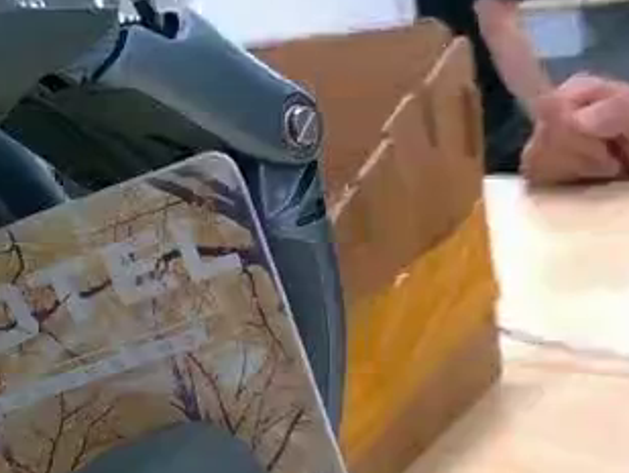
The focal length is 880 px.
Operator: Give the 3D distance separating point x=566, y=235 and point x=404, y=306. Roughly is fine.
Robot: Roughly 26 cm.
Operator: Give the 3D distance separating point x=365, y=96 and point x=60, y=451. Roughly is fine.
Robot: Roughly 24 cm.
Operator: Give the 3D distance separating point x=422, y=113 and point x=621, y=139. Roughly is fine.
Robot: Roughly 36 cm.
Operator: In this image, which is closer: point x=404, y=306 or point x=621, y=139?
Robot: Point x=404, y=306 is in front.
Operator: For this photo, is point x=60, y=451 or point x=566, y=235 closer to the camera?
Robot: Point x=60, y=451 is nearer the lens.
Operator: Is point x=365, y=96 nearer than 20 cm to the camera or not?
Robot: No.
